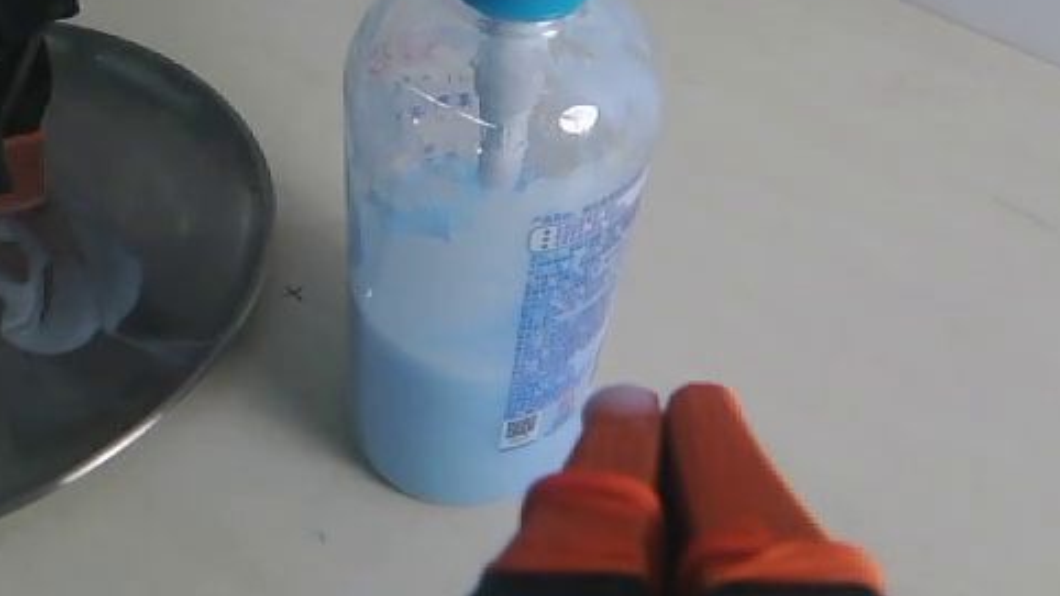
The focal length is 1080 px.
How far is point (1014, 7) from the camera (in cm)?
61.8
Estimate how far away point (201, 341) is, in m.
0.396
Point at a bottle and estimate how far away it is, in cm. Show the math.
Position in the image: (502, 190)
Edges: (344, 94), (658, 94)
Apparent span = 658 - 344 = 314 px
Real span ≈ 8.2 cm
Depth = focal length * real span / apparent span = 1080 * 8.2 / 314 = 28.2 cm
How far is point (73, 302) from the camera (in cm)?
40.3
